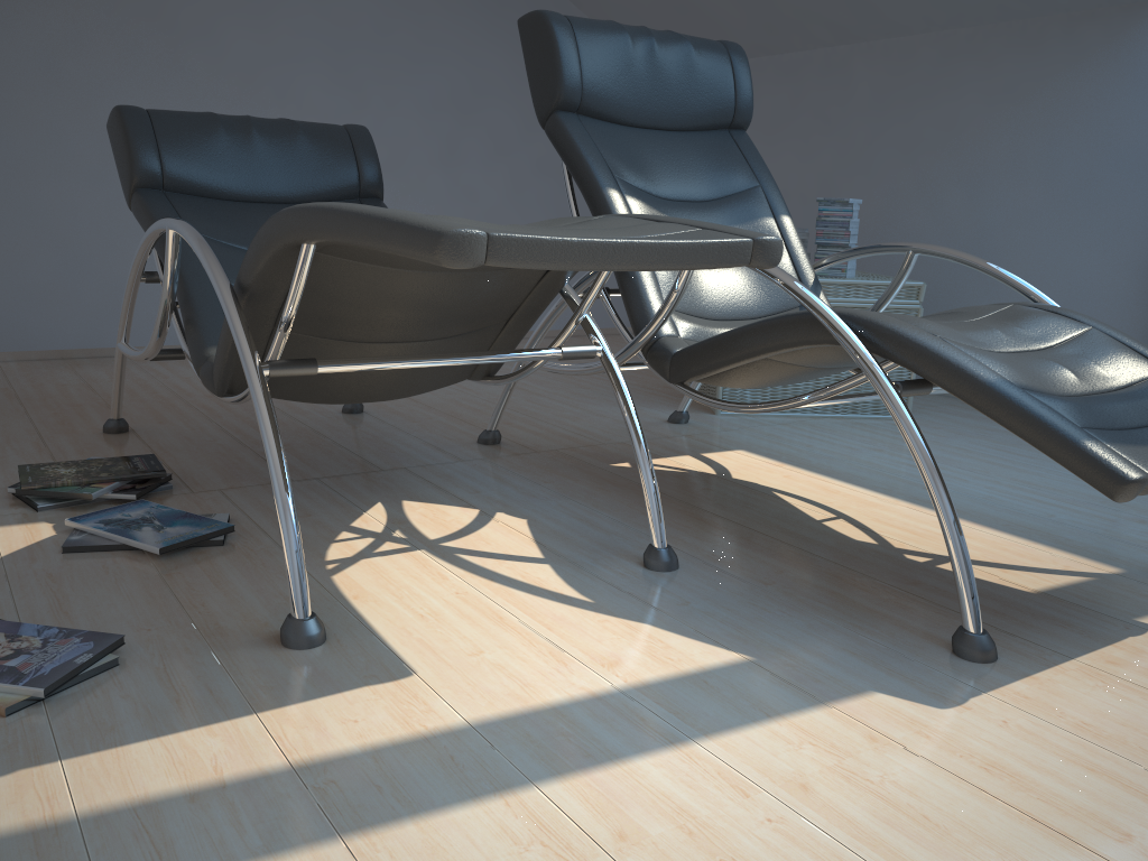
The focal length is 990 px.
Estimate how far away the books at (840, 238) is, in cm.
379.4
